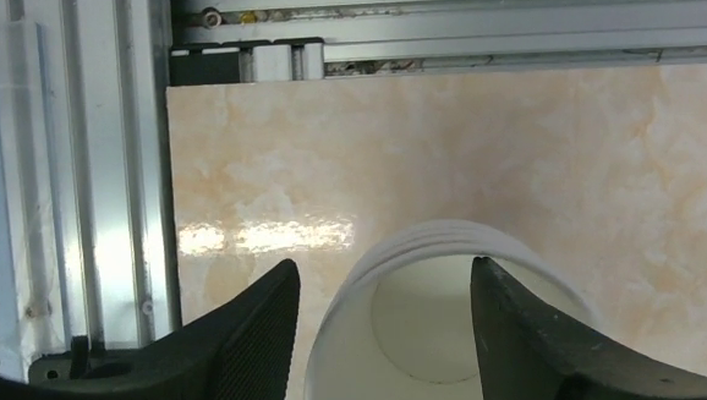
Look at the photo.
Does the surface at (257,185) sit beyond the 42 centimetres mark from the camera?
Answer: No.
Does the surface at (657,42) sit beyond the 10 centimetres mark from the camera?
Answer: Yes.
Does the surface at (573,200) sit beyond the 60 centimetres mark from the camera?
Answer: No.
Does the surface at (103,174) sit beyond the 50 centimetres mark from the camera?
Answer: No.
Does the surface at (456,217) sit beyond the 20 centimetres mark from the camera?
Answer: Yes.
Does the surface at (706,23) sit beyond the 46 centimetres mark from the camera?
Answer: No.
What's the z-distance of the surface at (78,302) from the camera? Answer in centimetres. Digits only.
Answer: 30.6
